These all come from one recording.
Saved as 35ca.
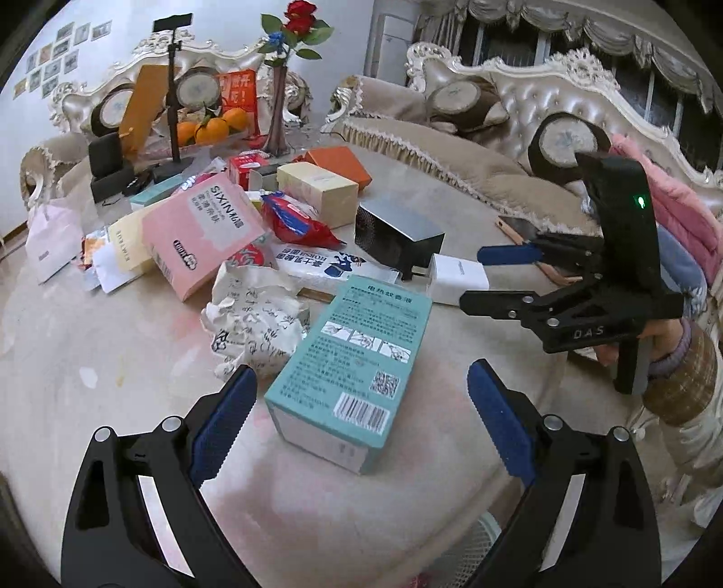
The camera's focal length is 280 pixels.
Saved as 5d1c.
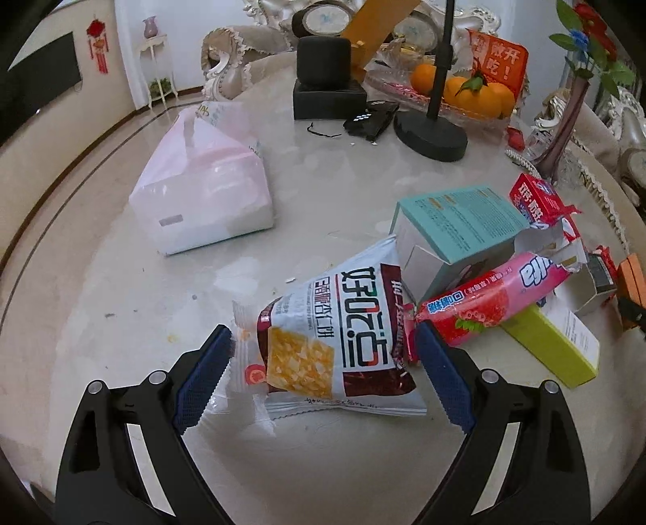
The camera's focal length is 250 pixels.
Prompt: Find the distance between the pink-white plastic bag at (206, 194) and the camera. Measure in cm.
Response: 13.3 cm

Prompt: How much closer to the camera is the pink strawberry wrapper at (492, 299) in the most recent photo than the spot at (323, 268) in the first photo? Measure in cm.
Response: 9.8 cm

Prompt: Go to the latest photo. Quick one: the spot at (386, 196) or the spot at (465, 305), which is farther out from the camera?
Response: The spot at (386, 196)

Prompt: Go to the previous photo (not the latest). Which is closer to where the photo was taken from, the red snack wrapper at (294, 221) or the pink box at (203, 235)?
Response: The pink box

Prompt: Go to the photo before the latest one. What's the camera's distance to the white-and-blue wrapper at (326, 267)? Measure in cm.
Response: 19.6 cm

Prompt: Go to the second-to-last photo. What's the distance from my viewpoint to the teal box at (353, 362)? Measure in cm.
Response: 10.6 cm

